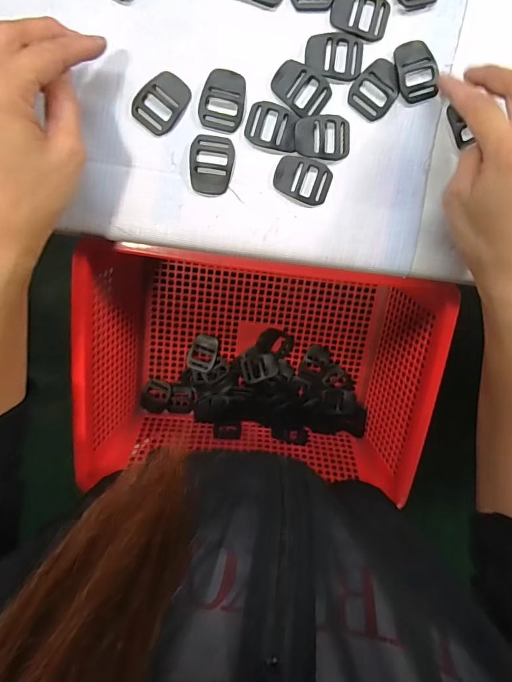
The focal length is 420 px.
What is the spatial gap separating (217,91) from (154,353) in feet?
0.901

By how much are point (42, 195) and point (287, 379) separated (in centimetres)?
30.9

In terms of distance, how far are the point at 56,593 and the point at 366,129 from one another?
11.95 inches

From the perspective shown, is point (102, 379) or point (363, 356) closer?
point (102, 379)

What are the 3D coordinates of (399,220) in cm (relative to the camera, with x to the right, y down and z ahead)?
(10.2, -8.7, 28.5)

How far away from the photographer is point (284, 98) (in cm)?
26.3

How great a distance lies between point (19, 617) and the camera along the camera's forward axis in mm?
181

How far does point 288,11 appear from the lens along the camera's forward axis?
25.3 centimetres

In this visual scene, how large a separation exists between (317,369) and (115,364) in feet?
0.680

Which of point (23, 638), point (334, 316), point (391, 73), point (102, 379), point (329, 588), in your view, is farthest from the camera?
point (334, 316)

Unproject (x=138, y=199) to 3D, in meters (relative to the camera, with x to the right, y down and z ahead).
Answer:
(-0.079, -0.097, 0.279)

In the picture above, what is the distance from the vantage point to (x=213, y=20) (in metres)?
0.255

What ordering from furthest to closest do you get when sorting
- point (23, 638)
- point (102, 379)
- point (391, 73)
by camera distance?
1. point (102, 379)
2. point (391, 73)
3. point (23, 638)

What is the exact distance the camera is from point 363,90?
0.262 m

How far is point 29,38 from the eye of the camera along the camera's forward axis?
213mm

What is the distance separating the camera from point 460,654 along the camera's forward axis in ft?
0.709

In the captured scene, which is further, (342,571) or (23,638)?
(342,571)

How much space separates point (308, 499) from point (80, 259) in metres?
0.232

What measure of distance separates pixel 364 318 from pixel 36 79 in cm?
34.4

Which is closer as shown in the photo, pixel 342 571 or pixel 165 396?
pixel 342 571

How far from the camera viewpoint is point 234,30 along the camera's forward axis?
25.6 centimetres

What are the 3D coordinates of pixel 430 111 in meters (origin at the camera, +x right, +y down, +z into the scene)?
(0.121, -0.160, 0.267)

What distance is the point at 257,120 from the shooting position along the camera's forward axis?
0.267 meters
